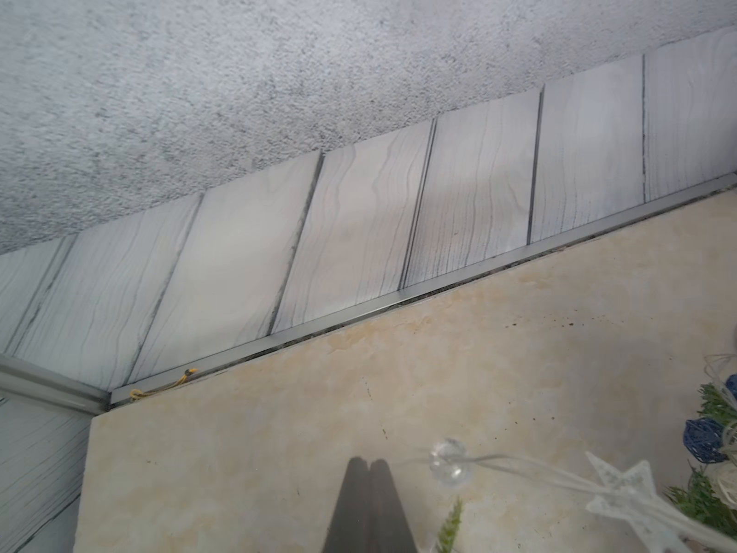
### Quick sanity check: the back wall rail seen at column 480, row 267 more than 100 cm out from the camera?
No.

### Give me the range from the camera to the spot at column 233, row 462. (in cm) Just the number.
37.9

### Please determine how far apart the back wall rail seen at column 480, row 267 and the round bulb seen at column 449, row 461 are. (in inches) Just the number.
11.0

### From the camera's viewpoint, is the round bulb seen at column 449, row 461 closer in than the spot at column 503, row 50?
No.

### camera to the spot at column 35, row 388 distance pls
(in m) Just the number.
0.357

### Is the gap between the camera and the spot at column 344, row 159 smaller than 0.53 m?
Yes.

